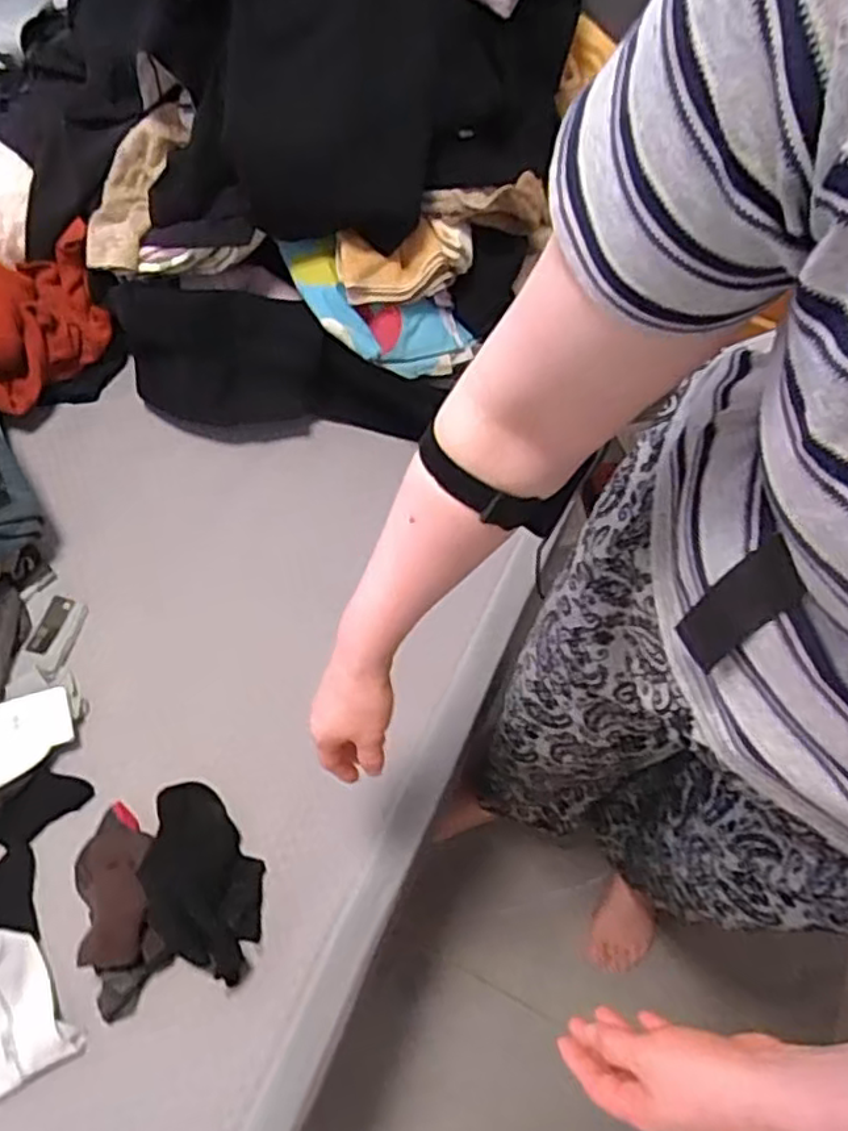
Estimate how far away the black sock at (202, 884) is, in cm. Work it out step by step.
Opposite edges: (207, 785), (197, 967)
Actual size ≈ 18.8 cm
Apparent size = √((207 - 197)² + (967 - 785)²) = 182 px
Focal length ≈ 770 px
Depth = focal length × actual size / apparent size = 770 × 18.8 / 182 = 79.5 cm
